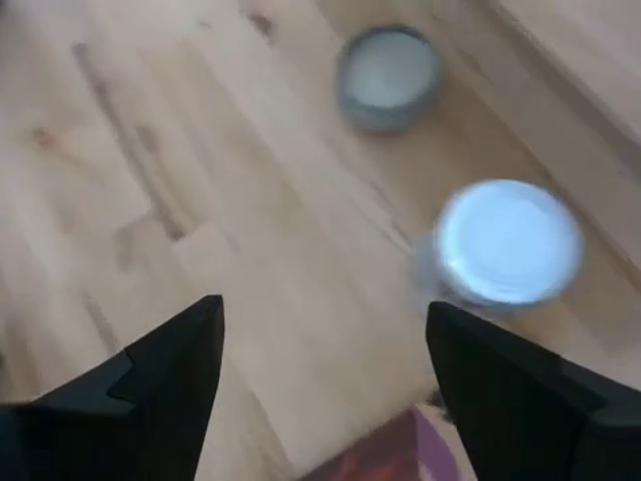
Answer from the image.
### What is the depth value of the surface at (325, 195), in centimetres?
27.8 cm

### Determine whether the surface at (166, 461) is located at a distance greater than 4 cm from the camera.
yep

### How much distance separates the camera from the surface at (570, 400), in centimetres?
6.4 cm

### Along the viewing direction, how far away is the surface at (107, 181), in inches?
11.8 in

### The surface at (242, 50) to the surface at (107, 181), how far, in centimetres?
13.6 cm

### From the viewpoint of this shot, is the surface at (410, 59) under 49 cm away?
yep

